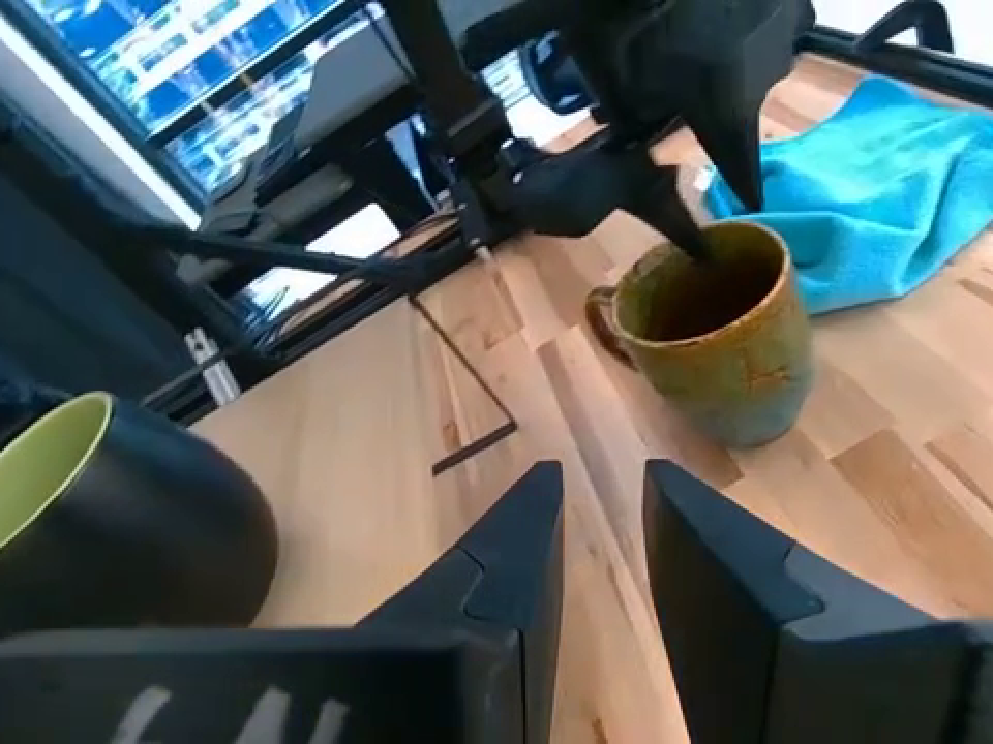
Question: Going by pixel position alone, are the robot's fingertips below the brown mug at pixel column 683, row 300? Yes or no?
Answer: yes

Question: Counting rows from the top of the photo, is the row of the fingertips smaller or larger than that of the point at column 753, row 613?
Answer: smaller

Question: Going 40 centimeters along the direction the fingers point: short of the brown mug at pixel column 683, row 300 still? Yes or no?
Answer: no

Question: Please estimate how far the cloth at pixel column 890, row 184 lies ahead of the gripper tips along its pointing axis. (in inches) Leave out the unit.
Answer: 15.3

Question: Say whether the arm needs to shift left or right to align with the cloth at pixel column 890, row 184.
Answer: right

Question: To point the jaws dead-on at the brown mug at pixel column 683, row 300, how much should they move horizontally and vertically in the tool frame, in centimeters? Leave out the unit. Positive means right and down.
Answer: (7.2, 4.7)

